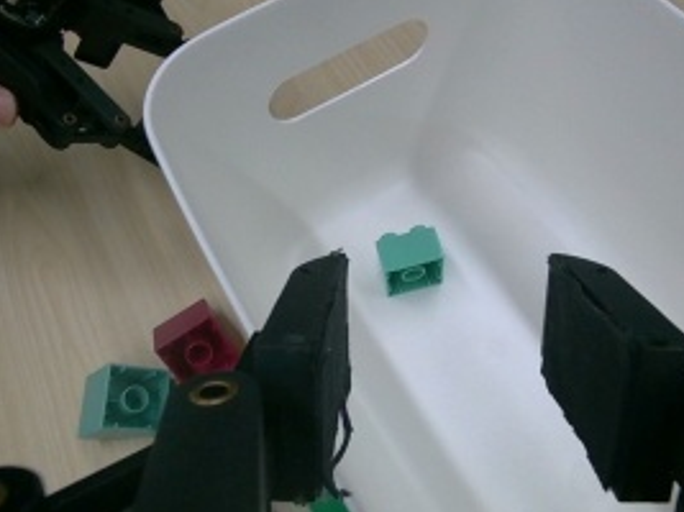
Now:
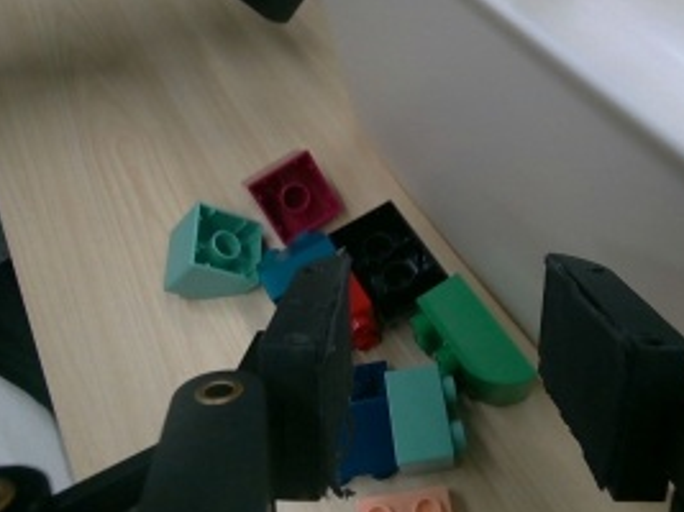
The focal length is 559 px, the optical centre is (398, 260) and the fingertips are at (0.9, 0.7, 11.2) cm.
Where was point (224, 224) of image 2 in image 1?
[134, 377]
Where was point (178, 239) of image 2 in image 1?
[92, 389]
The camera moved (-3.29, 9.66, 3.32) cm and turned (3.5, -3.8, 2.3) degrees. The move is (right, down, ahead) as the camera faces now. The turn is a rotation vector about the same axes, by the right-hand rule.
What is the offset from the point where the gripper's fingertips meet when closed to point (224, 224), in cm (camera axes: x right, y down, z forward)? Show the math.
Same point in image 1: (134, 377)
Lens distortion: small
Corrected for the turn = (134, 377) rotated by (-3.5, 3.8, -2.3) degrees = (180, 419)
Parallax in y = 419 - 224 = 195 px
Pixels from centre = 419 - 260 = 159 px
Depth = (focal length * move down - pixels from centre * move ahead) / parallax = (559 * 9.66 - 159 * 3.32) / 195 = (5399.94 - 527.88) / 195 = 4872.06 / 195 = 25.0 cm
Right of the camera = (x - centre x) * depth / focal length = (224 - 398) * 25.0 / 559 = -7.8 cm
Down from the camera = (y - centre y) * depth / focal length = (224 - 260) * 25.0 / 559 = -1.6 cm
Offset = (right, down, depth) - fingertips = (-7.8, -1.6, 25.0) - (0.9, 0.7, 11.2) = (-8.7, -2.3, 13.8) cm
Would closing now pinch that exact spot? no
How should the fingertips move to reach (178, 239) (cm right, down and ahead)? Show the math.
Same point in image 1: (92, 389)
Lens distortion: small
Corrected for the turn = (92, 389) rotated by (-3.5, 3.8, -2.3) degrees = (140, 432)
Parallax in y = 432 - 239 = 193 px
Pixels from centre = 432 - 260 = 172 px
Depth = (focal length * move down - pixels from centre * move ahead) / parallax = (559 * 9.66 - 172 * 3.32) / 193 = (5399.94 - 571.04) / 193 = 4828.9 / 193 = 25.0 cm
Right of the camera = (x - centre x) * depth / focal length = (178 - 398) * 25.0 / 559 = -9.8 cm
Down from the camera = (y - centre y) * depth / focal length = (239 - 260) * 25.0 / 559 = -0.9 cm
Offset = (right, down, depth) - fingertips = (-9.8, -0.9, 25.0) - (0.9, 0.7, 11.2) = (-10.7, -1.6, 13.8) cm
Would closing now pinch that exact spot? no
